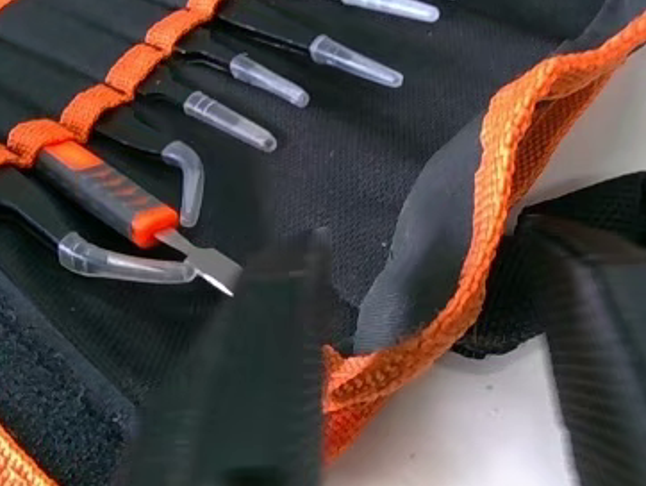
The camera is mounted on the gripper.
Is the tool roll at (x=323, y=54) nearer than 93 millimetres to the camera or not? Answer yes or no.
no

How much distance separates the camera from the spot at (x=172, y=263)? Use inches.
5 inches

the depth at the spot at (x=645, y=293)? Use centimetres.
7 centimetres

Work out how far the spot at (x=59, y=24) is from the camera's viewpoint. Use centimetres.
18 centimetres

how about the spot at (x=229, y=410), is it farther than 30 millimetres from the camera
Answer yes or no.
yes

